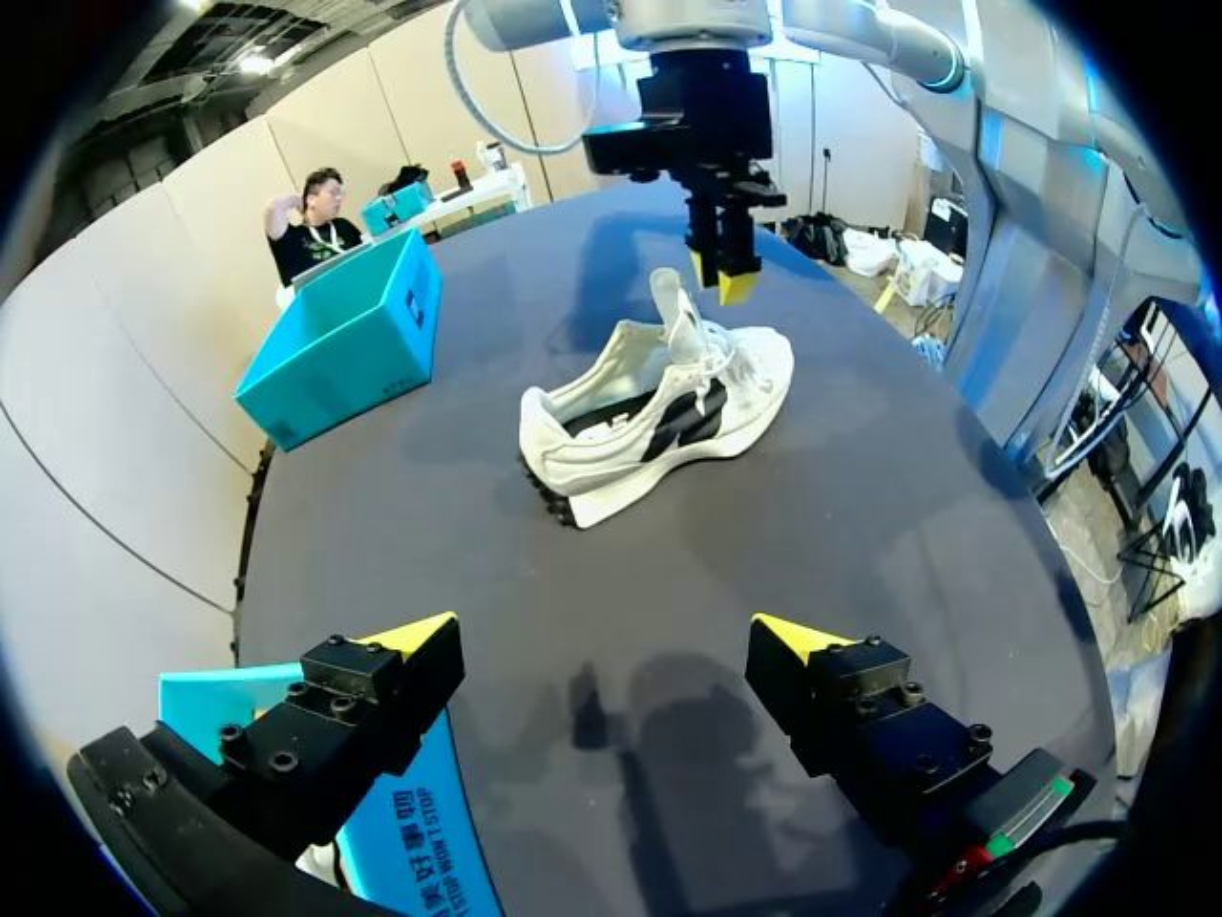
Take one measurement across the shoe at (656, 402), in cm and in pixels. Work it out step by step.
Actual size ≈ 23.0 cm
Edge pixels: (547, 507), (733, 329)
Apparent size = √((733 − 547)² + (507 − 329)²) = 257 px
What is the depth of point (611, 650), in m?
0.287
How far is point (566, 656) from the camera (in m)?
0.290
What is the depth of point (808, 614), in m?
0.272
